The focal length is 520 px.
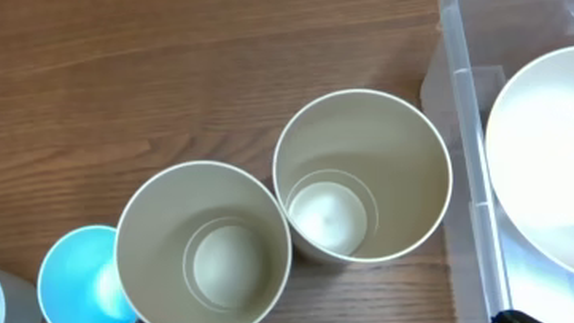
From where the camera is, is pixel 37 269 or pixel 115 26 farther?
pixel 115 26

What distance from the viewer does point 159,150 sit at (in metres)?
0.446

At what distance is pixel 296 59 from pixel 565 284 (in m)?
0.280

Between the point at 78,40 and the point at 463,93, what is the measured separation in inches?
13.72

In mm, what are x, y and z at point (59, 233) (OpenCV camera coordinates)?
(-195, 61, 427)

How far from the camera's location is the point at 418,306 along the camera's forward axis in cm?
41.6

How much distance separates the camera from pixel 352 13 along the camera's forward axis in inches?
18.92

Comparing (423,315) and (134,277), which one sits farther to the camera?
(423,315)

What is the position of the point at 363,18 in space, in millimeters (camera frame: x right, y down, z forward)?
(69, -132, 479)

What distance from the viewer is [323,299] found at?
1.364 ft

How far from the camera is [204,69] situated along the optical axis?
1.527ft

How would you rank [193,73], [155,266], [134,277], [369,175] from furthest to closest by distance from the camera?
[193,73], [369,175], [155,266], [134,277]

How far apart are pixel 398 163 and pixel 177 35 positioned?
0.254 meters

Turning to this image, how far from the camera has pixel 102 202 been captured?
0.433 m

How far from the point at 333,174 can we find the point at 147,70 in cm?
19.5

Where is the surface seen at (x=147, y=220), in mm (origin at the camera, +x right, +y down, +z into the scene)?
(-80, 33, 288)

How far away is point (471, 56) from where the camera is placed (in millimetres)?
433

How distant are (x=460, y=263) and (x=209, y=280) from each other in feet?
0.635

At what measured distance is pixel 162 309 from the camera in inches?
11.00

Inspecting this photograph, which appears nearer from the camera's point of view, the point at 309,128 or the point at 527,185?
the point at 309,128

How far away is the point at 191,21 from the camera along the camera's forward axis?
47.8 cm

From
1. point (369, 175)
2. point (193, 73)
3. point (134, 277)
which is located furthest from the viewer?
point (193, 73)

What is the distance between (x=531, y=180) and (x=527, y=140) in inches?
1.20
